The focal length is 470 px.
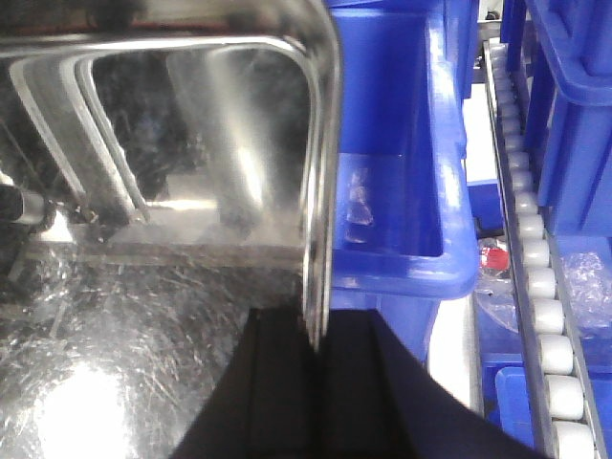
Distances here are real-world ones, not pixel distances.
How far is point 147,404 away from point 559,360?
332 mm

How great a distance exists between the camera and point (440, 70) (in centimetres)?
36.9

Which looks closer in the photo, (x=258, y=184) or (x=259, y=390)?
(x=259, y=390)

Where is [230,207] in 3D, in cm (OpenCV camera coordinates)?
(-3.1, -0.3, 19.4)

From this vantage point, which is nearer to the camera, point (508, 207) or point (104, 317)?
point (104, 317)

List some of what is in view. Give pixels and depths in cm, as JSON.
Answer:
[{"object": "white roller track", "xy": [536, 259], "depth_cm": 45.1}]

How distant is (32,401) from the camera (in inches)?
7.26

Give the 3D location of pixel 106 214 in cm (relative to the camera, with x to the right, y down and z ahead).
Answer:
(-9.2, 0.0, 21.9)

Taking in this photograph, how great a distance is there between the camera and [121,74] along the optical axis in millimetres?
200

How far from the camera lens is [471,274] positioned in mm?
238

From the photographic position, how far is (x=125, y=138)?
21.5cm

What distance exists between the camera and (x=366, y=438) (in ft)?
0.25

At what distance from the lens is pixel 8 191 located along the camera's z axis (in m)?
0.22

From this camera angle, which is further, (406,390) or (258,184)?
(258,184)

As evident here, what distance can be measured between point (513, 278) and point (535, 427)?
0.487 ft

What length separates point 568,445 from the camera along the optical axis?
1.101 ft

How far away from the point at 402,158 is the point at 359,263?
1.141 ft

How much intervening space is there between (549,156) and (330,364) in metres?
0.40
